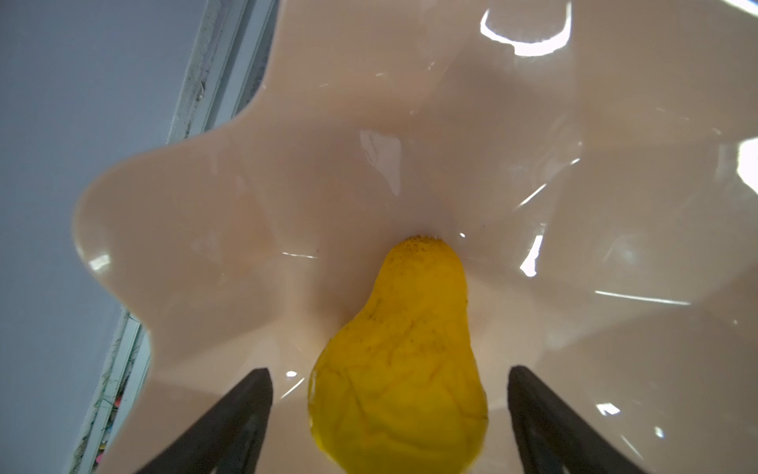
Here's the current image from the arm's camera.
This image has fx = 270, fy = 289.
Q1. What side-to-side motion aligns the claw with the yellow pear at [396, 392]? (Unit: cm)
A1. 0.4 centimetres to the right.

